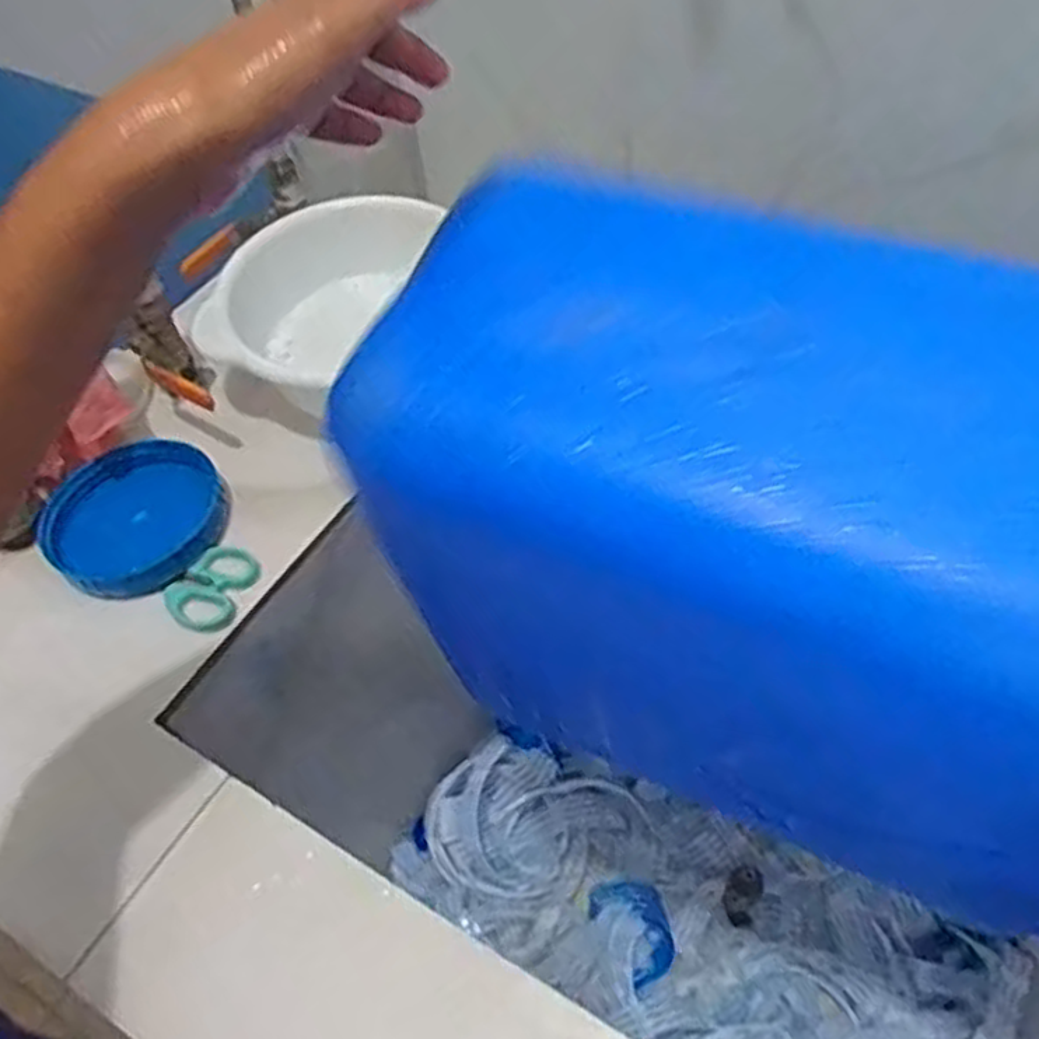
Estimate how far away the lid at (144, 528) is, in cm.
66.4
